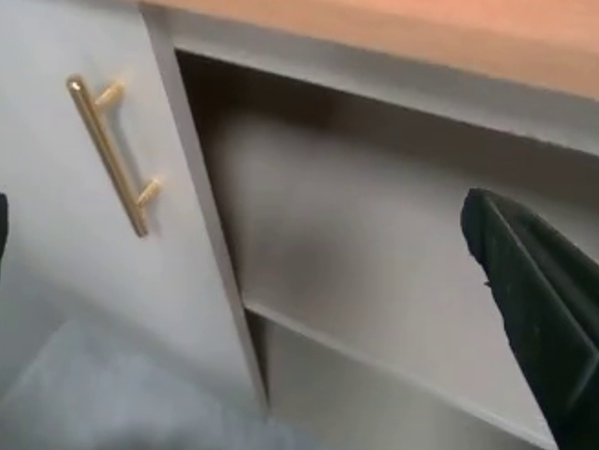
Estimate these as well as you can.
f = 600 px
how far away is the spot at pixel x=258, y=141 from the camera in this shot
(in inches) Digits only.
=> 25.8
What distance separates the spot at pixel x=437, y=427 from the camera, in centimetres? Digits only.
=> 72.9
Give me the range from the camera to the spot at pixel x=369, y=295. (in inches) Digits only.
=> 21.2
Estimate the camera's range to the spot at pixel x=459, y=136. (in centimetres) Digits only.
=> 64.8
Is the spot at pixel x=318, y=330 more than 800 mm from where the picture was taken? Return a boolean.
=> False
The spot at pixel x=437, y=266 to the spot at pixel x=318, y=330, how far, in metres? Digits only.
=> 0.120
